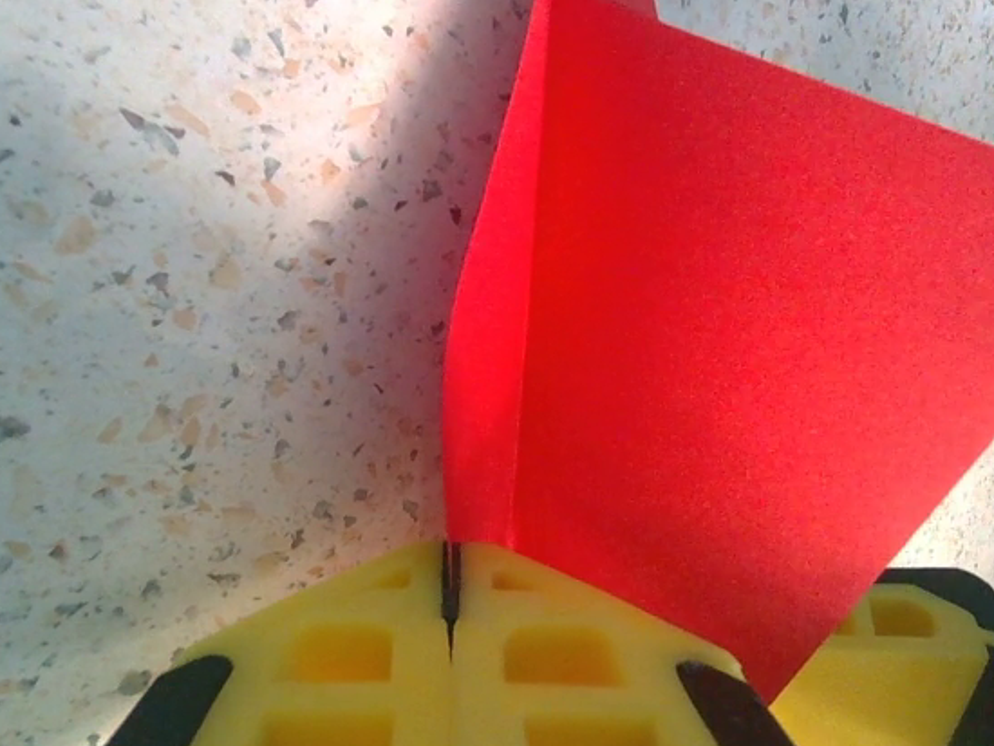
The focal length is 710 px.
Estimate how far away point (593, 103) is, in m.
0.096
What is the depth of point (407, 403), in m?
0.103
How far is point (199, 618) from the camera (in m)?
0.089
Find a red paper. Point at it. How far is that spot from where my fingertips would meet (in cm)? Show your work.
Where the fingertips would meet: pixel (452, 582), depth: about 9.3 cm
Red paper: pixel (734, 353), depth: about 9.3 cm
Ahead = object depth - fingertip depth = 9.3 - 9.3 = 0.0 cm
Right of the fingertips: about 3.7 cm
Down from the fingertips: about -3.0 cm
Total distance = sqrt(ahead^2 + right^2 + down^2) = sqrt(0.0^2 + 3.7^2 + (-3.0)^2) = 4.8 cm
